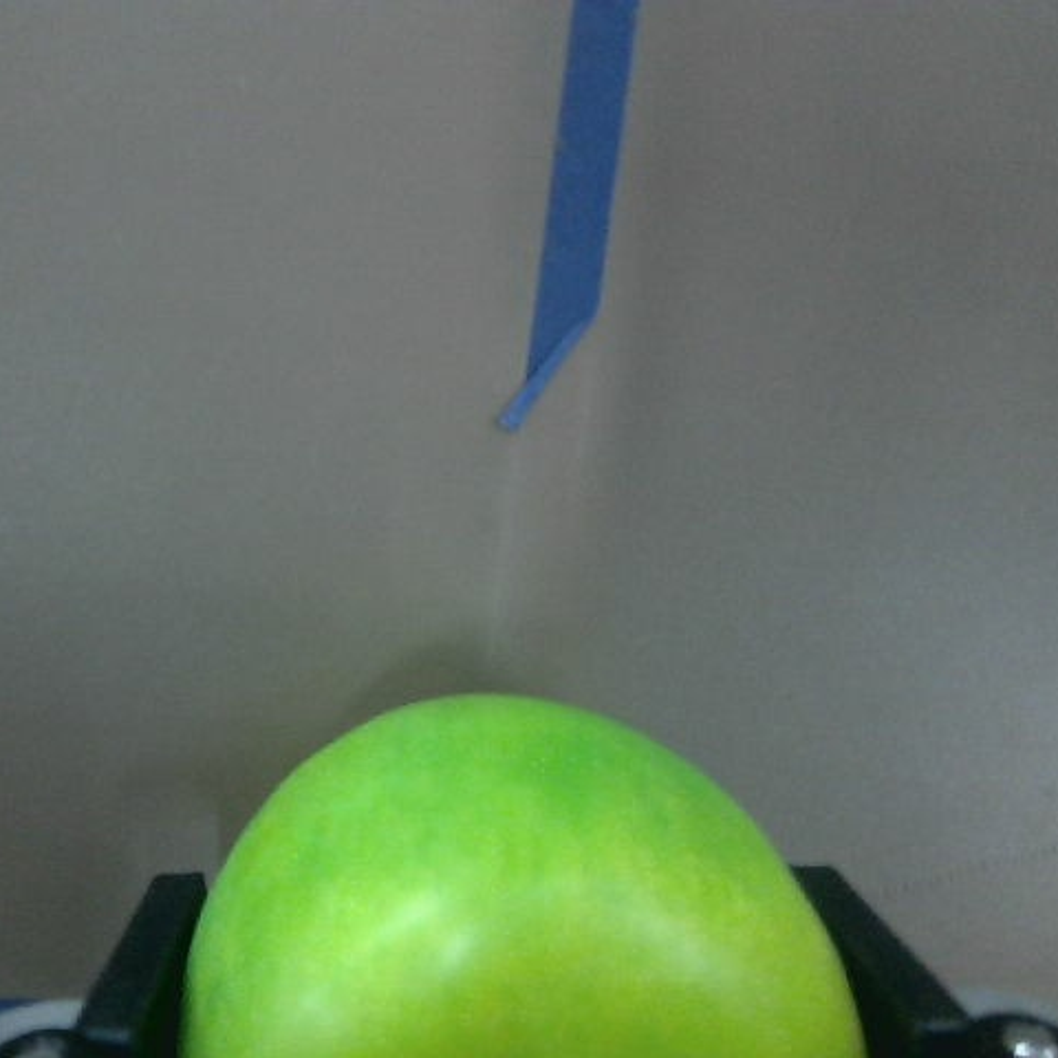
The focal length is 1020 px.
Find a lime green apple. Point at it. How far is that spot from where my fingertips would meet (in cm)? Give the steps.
Where the fingertips would meet: pixel (488, 899), depth ~ 16.0 cm
Lime green apple: pixel (494, 876), depth ~ 10.7 cm
Forward = object depth - fingertip depth = 10.7 - 16.0 = -5.3 cm
Right of the fingertips ~ -0.4 cm
Down from the fingertips ~ -2.2 cm
Distance = sqrt(forward**2 + right**2 + down**2) = sqrt((-5.3)**2 + (-0.4)**2 + (-2.2)**2) = 5.8 cm
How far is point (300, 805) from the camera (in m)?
0.121
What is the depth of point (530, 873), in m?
0.107
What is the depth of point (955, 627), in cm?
16.9
